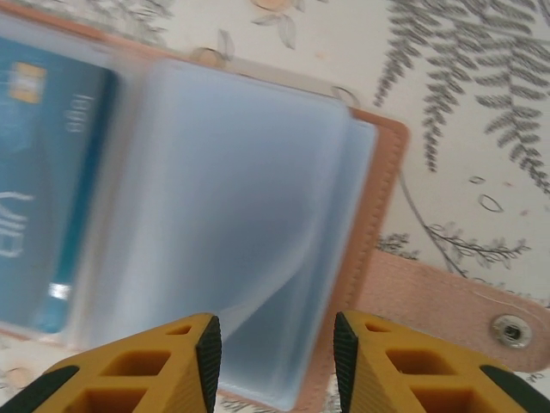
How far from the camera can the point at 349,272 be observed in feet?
0.36

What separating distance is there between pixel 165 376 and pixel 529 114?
129 millimetres

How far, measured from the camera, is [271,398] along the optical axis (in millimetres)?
118

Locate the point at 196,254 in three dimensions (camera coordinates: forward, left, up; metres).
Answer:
(0.103, 0.024, -0.015)

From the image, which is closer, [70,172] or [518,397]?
[518,397]

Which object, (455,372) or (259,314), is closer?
(455,372)

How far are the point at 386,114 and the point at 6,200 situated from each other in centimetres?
12.4

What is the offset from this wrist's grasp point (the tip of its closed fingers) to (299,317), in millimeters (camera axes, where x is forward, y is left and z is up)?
(13, -7, -1)

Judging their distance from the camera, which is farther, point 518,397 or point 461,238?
point 461,238

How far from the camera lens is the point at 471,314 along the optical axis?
111 mm

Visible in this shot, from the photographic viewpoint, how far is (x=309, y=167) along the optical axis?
0.10m

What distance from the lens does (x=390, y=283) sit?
11.3cm

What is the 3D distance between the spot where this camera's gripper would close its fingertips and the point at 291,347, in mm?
20

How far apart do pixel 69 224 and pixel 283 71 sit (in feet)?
0.27

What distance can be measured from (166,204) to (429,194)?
0.278 feet

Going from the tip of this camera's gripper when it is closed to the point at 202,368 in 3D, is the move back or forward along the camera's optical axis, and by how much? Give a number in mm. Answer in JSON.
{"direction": "back", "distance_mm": 19}

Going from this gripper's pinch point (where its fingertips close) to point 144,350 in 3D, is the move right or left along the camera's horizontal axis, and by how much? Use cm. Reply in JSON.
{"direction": "left", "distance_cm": 2.8}

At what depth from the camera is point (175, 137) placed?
0.10m

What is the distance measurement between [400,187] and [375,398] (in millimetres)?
70

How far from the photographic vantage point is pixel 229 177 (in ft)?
0.33

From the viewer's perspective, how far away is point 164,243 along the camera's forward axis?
0.340 feet

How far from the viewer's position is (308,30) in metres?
0.11

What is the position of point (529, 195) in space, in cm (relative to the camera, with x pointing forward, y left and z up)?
(11.2, -8.5, 0.3)

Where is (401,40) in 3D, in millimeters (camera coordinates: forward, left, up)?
(109, -41, 53)

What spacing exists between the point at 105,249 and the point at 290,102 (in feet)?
0.24
